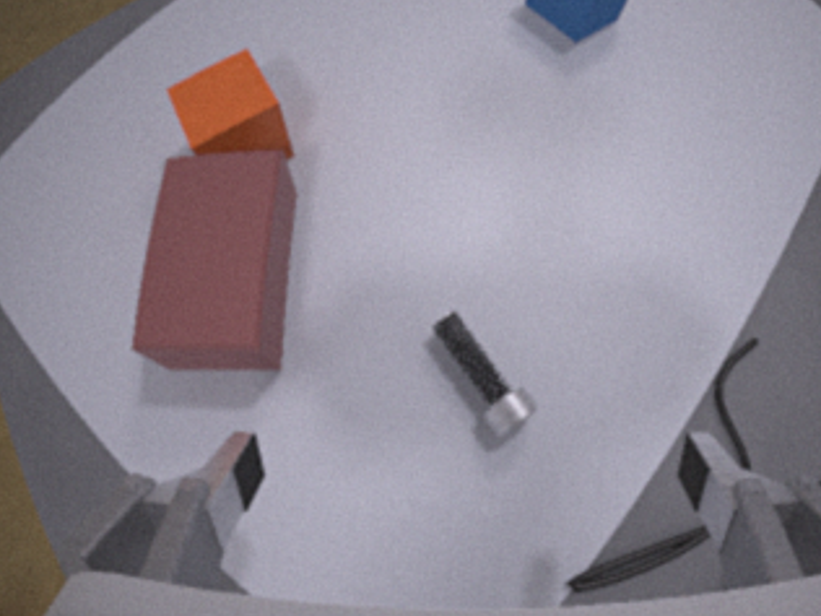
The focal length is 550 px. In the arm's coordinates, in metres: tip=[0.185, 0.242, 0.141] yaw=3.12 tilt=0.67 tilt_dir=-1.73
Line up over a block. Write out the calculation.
Block: at (219, 263)
Where the gripper would land if lowered straight down: (449, 467)
Gap right in the picture ≈ -0.082 m
Gap up in the picture ≈ 0.063 m
Picture right, in the arm's axes = (cos(yaw), sin(yaw)) = (cos(3.12), sin(3.12)) = (-1.000, 0.022)
Picture up, in the arm's axes = (-sin(yaw), cos(yaw)) = (-0.022, -1.000)
Move = gap right × picture right + gap up × picture up = -0.082 × (-1.000, 0.022) + 0.063 × (-0.022, -1.000) = (0.081, -0.065) m
New position = tip + move = (0.185, 0.242) + (0.081, -0.065) = (0.266, 0.177) m
Length of the move = √(0.081² + (-0.065)²) = 0.104 m
Lined up already (within 0.02 m)? 0.104 ≥ 0.02, so no
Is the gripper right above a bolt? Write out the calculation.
Bolt: at (484, 375)
Where the gripper would land if lowered straight down: (449, 467)
Gap right in the picture ≈ 0.011 m
Gap up in the picture ≈ 0.032 m
Picture right, in the arm's axes = (cos(yaw), sin(yaw)) = (cos(3.12), sin(3.12)) = (-1.000, 0.022)
Picture up, in the arm's axes = (-sin(yaw), cos(yaw)) = (-0.022, -1.000)
Move = gap right × picture right + gap up × picture up = 0.011 × (-1.000, 0.022) + 0.032 × (-0.022, -1.000) = (-0.012, -0.032) m
New position = tip + move = (0.185, 0.242) + (-0.012, -0.032) = (0.173, 0.210) m
Length of the move = √((-0.012)² + (-0.032)²) = 0.034 m
Lined up (within 0.02 m)? 0.034 ≥ 0.02, so no
